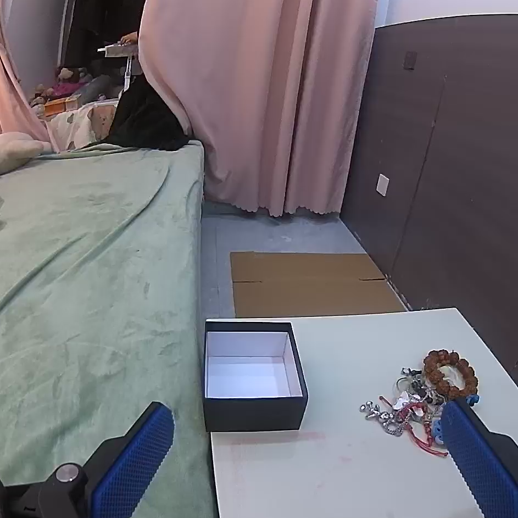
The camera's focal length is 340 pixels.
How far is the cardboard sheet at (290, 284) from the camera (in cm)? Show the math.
Real size ≈ 67.8 cm
Endpoints: (233, 284), (388, 284)
Apparent size = 388 - 233 = 155 px
Distance from the camera = focal length × real size / apparent size = 340 × 67.8 / 155 = 148.7 cm
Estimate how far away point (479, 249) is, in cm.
95.4
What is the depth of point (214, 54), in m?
1.231
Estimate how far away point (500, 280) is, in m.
0.876
